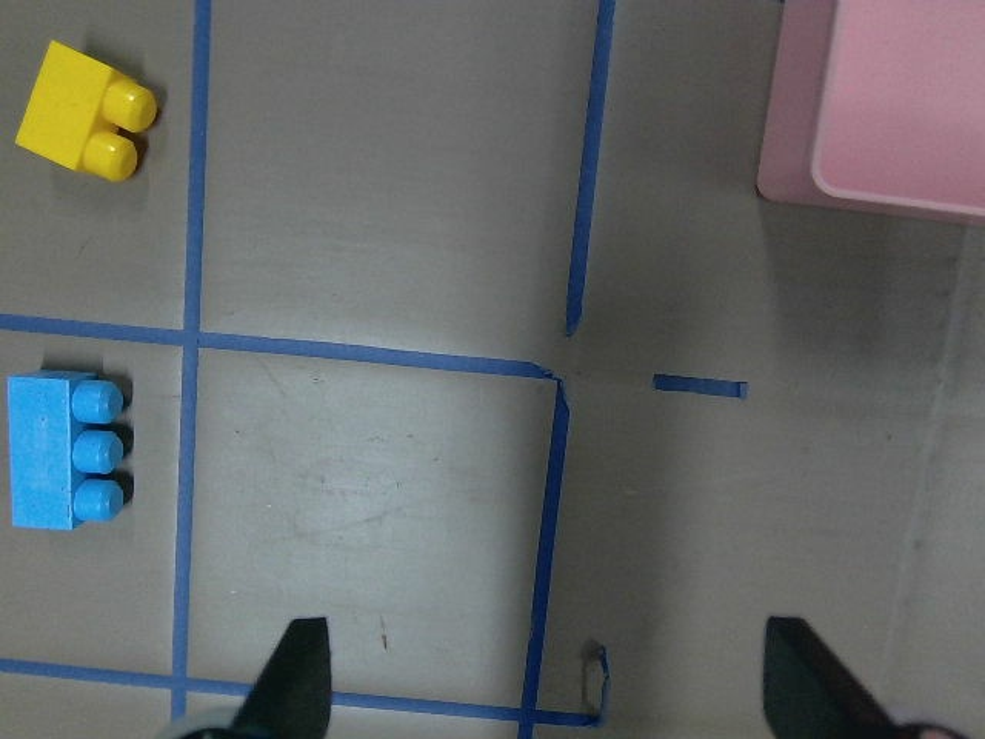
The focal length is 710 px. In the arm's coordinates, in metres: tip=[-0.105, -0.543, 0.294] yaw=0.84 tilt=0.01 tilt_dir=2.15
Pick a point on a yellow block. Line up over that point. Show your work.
Yellow block: pixel (83, 100)
Going straight down, the gripper lands at: (517, 415)
Offset right in the image ≈ -0.244 m
Offset up in the image ≈ 0.192 m
Image right, in the arm's axes = (cos(yaw), sin(yaw)) = (cos(0.84), sin(0.84)) = (0.667, 0.745)
Image up, in the arm's axes = (-sin(yaw), cos(yaw)) = (-0.745, 0.667)
Move = offset right × image right + offset up × image up = -0.244 × (0.667, 0.745) + 0.192 × (-0.745, 0.667) = (-0.306, -0.054) m
Target = tip + move = (-0.105, -0.543) + (-0.306, -0.054) = (-0.411, -0.597) m
Length of the move = √((-0.306)² + (-0.054)²) = 0.311 m
Lined up before the move (within 0.02 m)? 0.311 ≥ 0.02, so no
